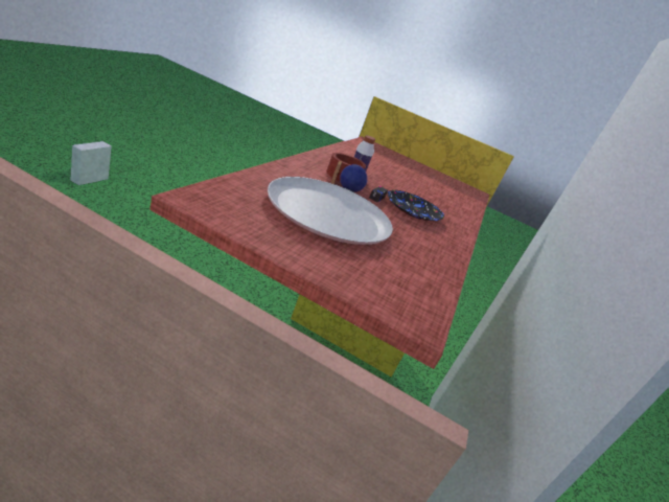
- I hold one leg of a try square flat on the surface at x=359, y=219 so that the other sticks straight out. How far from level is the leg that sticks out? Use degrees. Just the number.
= 90
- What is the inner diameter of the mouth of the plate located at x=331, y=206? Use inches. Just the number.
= 10.4
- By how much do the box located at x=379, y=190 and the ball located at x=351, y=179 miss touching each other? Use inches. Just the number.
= 0.8
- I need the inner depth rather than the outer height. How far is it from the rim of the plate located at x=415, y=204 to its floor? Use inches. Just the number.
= 0.6
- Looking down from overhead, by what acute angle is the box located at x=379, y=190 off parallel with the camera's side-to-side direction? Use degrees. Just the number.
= 64
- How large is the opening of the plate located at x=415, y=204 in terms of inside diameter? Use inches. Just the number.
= 5.8
